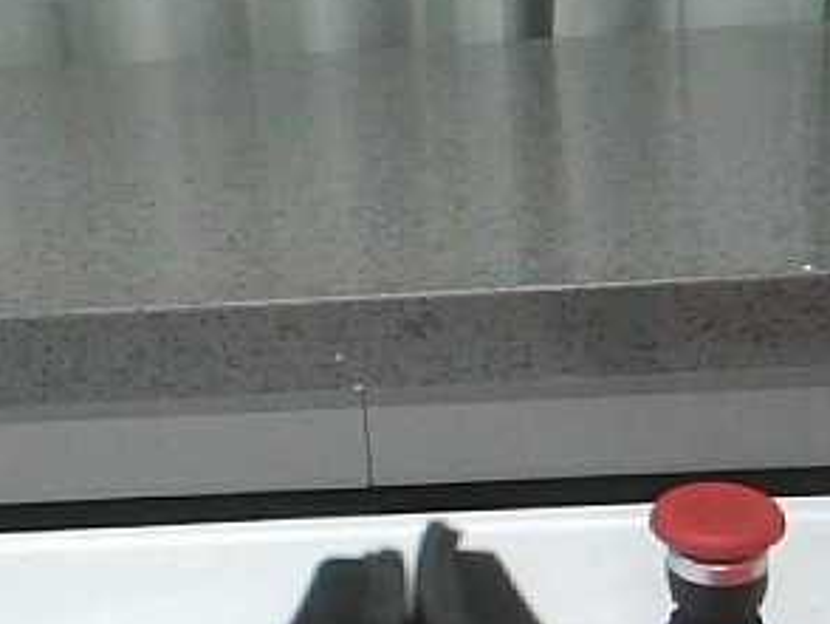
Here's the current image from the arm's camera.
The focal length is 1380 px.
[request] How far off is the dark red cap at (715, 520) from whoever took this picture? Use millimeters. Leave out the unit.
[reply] 400
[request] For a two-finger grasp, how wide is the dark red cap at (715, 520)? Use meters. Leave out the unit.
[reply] 0.037
